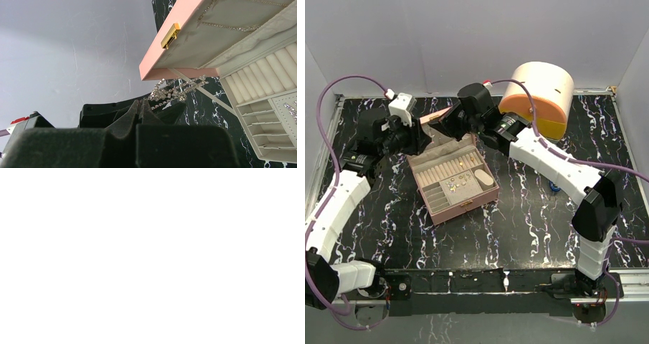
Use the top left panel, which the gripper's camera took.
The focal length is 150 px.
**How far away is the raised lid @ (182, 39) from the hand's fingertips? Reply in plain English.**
The gap between the jaw tips and the raised lid @ (182, 39) is about 3.9 inches.

